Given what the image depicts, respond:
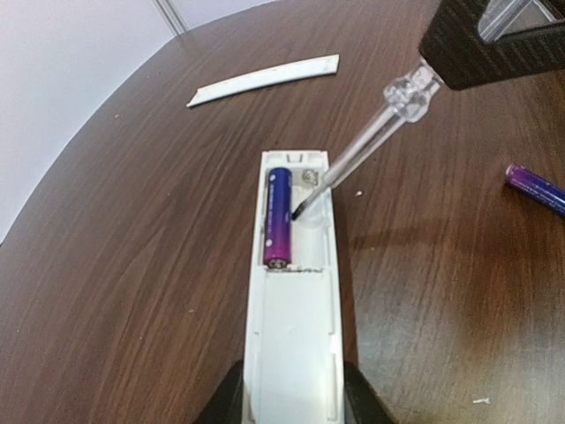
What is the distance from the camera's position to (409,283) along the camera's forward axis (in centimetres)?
10.7

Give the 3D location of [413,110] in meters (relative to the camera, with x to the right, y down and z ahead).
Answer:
(0.034, -0.030, 0.073)

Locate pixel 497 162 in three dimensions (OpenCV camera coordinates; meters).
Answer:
(0.101, -0.028, 0.119)

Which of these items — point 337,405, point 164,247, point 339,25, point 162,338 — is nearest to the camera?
point 337,405

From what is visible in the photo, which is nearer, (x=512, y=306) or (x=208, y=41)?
(x=512, y=306)

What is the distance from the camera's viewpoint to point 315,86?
0.688 feet

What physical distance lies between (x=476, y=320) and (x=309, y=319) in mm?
62

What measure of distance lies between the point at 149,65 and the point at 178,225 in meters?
0.499

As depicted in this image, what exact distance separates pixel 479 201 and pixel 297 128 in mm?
119

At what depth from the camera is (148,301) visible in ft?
0.487

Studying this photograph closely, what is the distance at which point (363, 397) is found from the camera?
68 mm

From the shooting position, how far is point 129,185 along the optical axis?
9.05 inches

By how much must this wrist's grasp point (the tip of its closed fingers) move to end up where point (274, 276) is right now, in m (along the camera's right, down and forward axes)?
(-0.006, -0.035, 0.002)

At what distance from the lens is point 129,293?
15.8 centimetres

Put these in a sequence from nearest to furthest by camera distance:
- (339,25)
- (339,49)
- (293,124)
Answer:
(293,124)
(339,49)
(339,25)

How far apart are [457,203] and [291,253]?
7.7 cm

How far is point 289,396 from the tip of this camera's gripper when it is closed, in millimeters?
20

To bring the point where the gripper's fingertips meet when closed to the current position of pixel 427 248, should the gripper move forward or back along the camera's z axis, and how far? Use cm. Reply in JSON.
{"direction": "forward", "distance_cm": 1.9}

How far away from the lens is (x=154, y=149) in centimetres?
24.8

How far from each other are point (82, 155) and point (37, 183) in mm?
181

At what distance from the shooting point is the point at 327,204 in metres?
0.112

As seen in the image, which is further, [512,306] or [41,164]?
[41,164]

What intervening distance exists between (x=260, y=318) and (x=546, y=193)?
12.6cm

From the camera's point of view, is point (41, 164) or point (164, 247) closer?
point (164, 247)

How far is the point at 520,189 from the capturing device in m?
0.104

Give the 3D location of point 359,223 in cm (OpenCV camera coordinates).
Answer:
(3.1, 0.1, 13.0)

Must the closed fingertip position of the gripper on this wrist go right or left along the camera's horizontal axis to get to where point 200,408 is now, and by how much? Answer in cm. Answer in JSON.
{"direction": "left", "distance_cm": 3.9}
